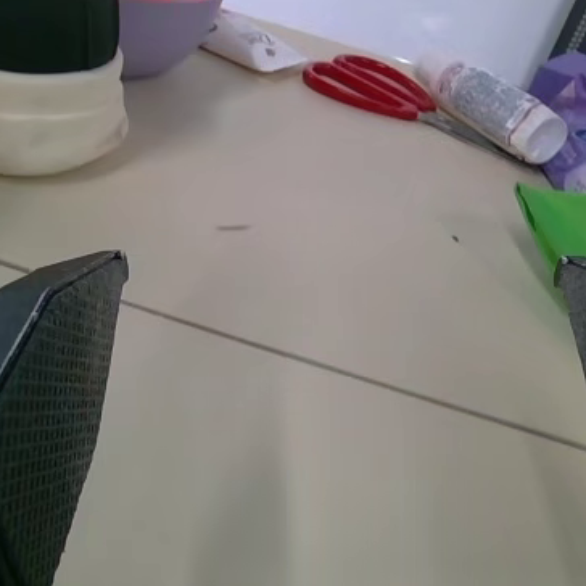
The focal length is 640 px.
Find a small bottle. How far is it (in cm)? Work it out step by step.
Position in the image: (488, 103)
Opposite edges: (475, 130), (505, 80)
Size in pixels = sqrt((505 - 475)^2 + (130 - 80)^2) = 58 px
True size ≈ 4.1 cm
Distance from the camera = focal length * true size / size in pixels = 640 * 4.1 / 58 = 45.2 cm
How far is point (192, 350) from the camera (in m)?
0.20
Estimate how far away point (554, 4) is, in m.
0.72
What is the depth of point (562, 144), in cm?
42.1
